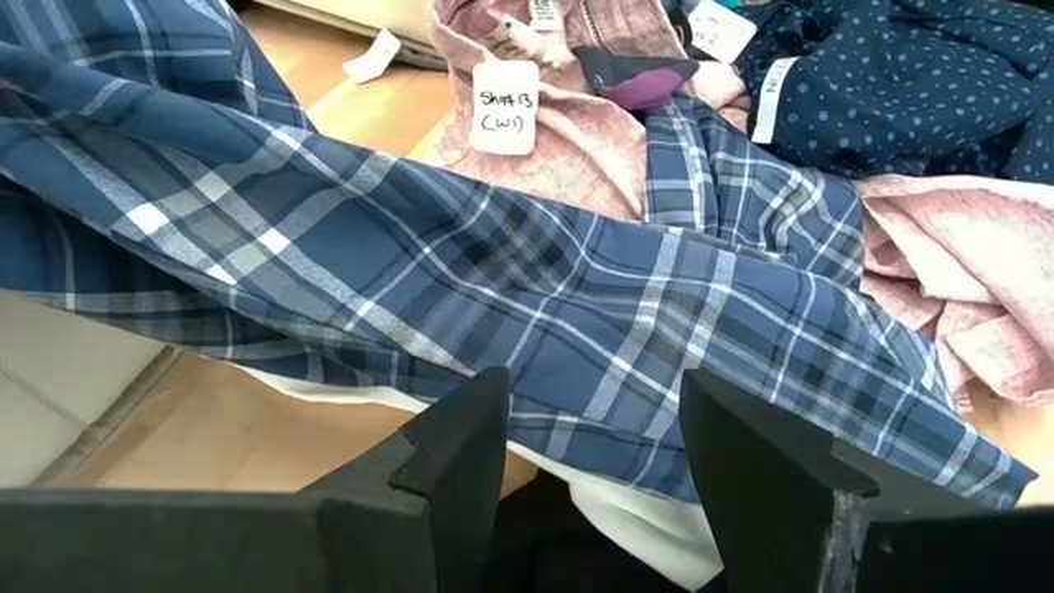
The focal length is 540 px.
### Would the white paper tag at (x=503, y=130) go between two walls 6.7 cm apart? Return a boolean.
true

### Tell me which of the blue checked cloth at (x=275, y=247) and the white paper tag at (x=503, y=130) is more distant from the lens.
the white paper tag

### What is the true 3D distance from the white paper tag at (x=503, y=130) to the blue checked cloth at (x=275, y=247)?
17.9 cm

